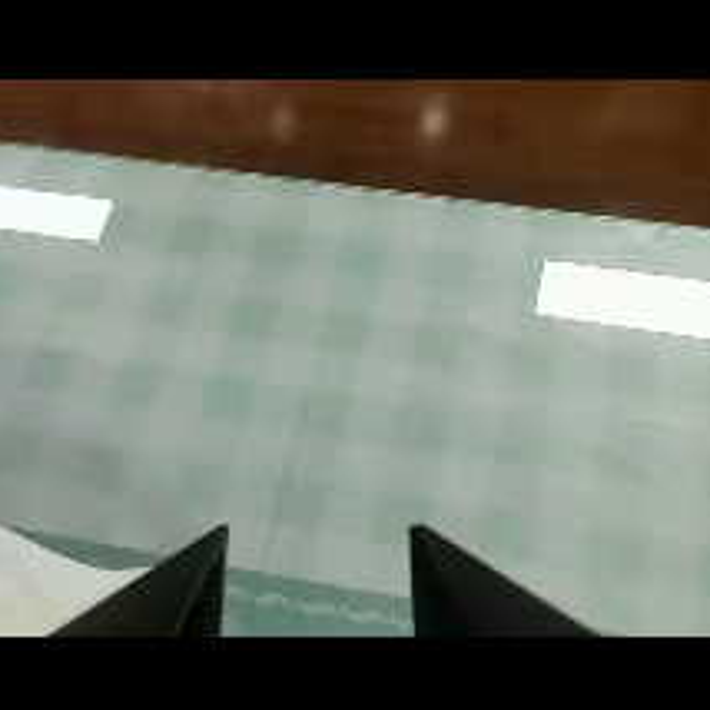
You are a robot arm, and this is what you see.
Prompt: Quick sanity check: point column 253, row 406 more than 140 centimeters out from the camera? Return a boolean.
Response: False

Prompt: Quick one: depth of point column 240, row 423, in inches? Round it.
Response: 24 inches.

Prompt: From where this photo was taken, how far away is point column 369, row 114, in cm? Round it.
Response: 74 centimeters.

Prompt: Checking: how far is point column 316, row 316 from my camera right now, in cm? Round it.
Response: 66 centimeters.

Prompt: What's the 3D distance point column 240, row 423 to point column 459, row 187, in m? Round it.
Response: 0.32 meters.

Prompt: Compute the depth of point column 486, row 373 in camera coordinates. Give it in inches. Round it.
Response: 25 inches.

